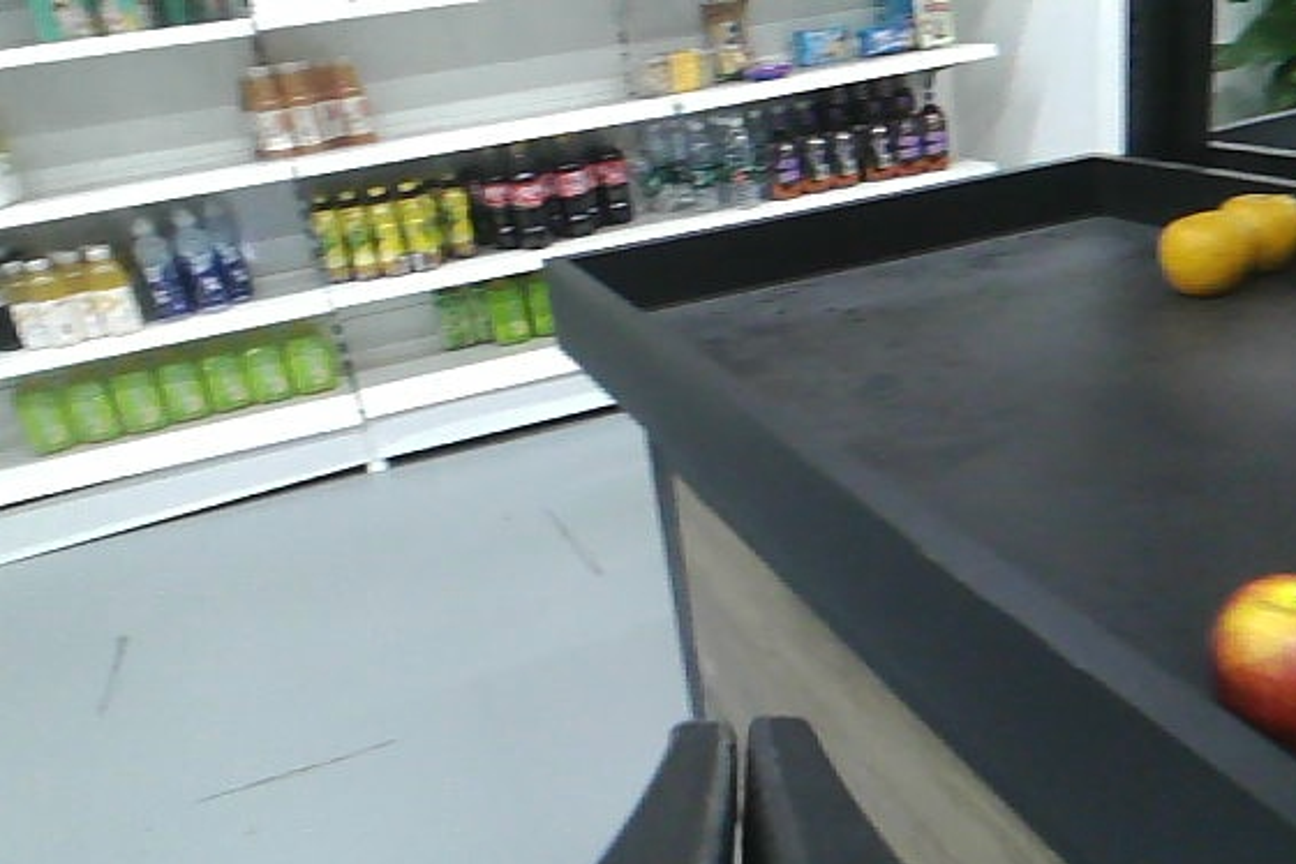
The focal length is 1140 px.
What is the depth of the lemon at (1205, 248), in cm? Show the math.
Actual size ~ 8.1 cm
Opposite edges: (1205, 211), (1205, 294)
Size in the image = 294 - 211 = 83 px
Distance from the camera = focal length * actual size / size in the image = 1140 * 8.1 / 83 = 111.3 cm
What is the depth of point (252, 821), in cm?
167.4
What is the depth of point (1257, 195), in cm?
117.2
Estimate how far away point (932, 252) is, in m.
1.38
